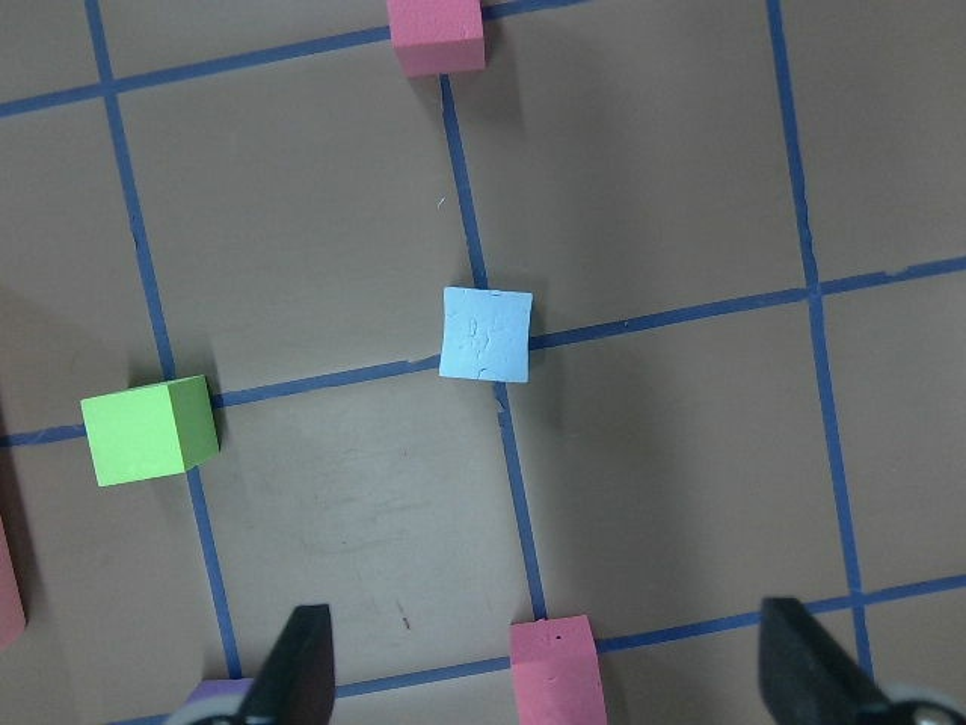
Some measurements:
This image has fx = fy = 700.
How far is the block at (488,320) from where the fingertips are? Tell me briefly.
About 0.318 metres from the block at (488,320).

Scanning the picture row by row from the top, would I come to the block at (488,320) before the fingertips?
Yes.

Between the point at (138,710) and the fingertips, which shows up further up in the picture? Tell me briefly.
In the picture, the fingertips appear further up.

